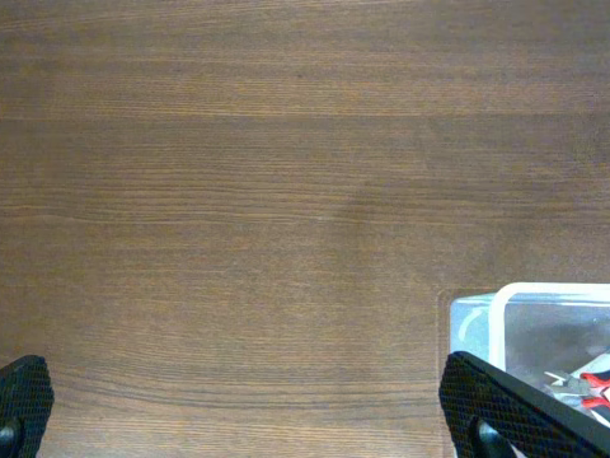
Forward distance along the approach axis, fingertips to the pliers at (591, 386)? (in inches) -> Still 7 in.
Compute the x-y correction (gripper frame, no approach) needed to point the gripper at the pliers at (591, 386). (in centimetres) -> The gripper should go 28 cm right and 19 cm down.
